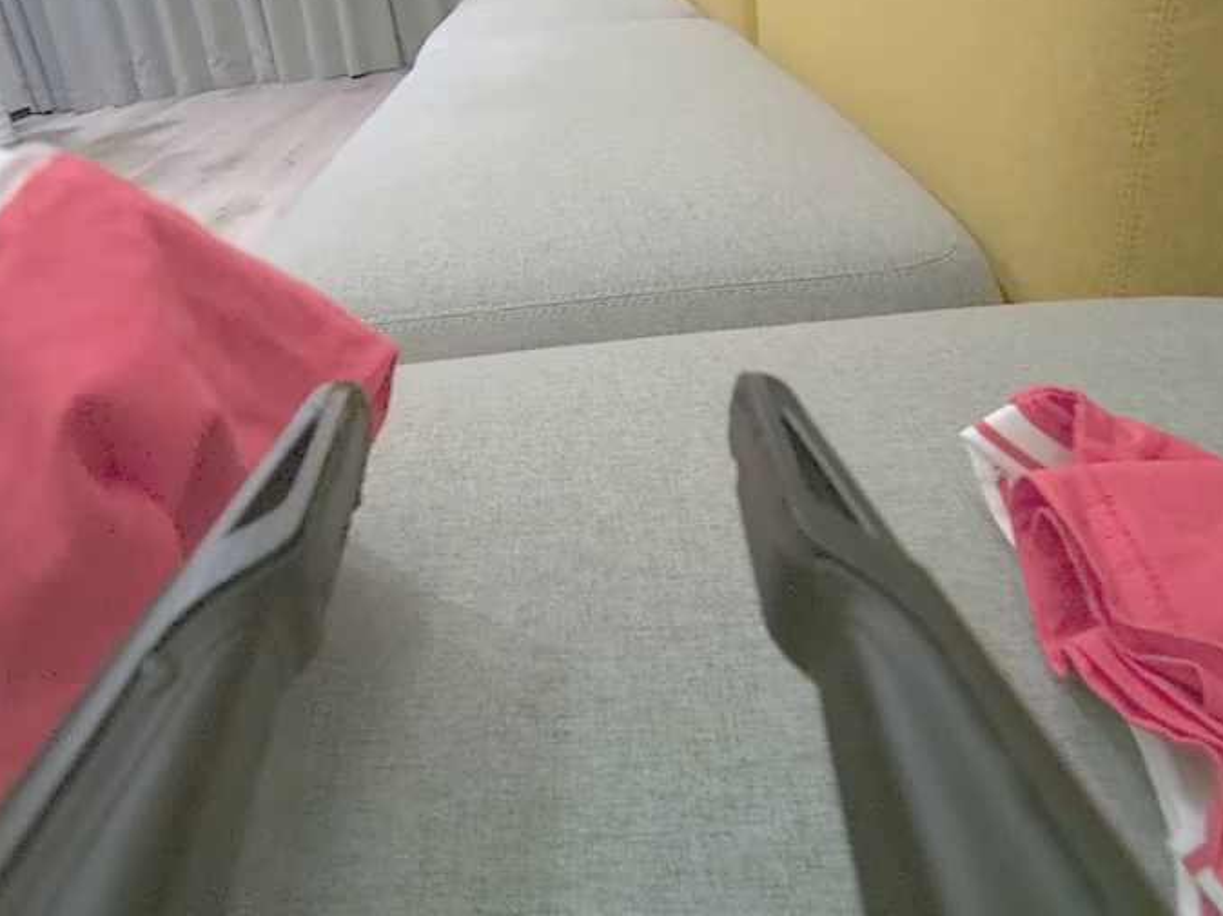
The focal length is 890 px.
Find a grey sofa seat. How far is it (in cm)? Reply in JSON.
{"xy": [596, 187], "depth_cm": 66.3}
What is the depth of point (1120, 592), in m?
0.195
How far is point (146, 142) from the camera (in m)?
2.936
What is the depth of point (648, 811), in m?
0.197
